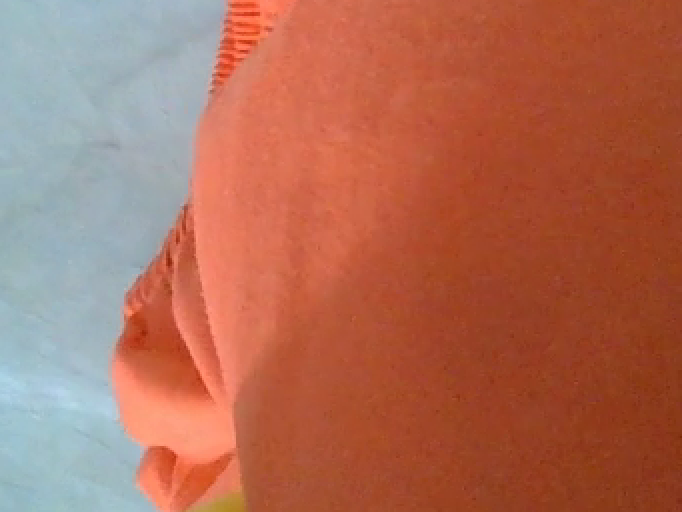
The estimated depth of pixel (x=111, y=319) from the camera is 306 millimeters.
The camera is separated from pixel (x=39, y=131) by 289 millimeters.
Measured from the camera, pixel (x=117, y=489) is 324 millimeters away.
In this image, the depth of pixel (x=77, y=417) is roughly 317 millimeters.
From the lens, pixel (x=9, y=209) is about 298 millimeters away.
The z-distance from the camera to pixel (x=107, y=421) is 317 millimeters.
